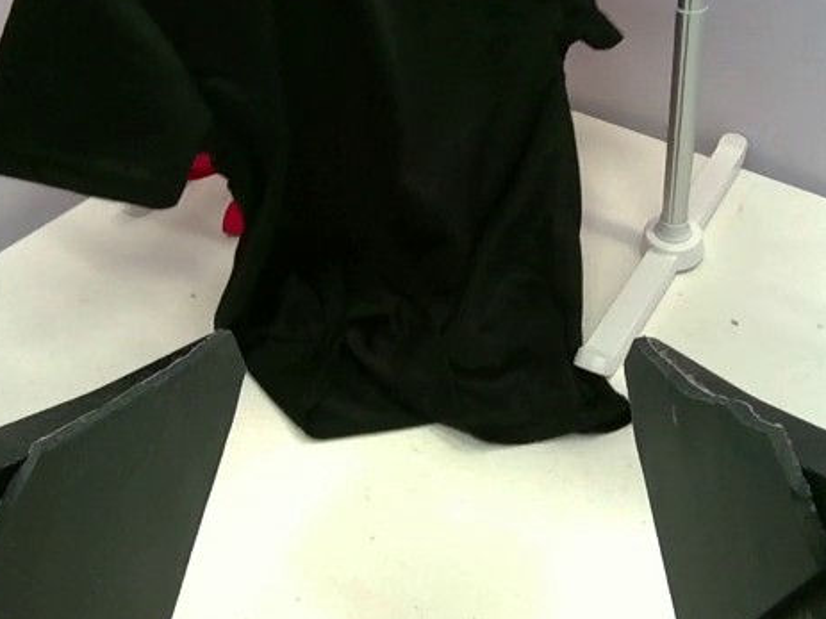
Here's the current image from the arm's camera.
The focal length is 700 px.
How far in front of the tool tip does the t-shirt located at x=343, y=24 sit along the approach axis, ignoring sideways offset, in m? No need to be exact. 0.35m.
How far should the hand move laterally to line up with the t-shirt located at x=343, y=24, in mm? Left by 76mm.
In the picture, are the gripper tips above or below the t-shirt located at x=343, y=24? Below.
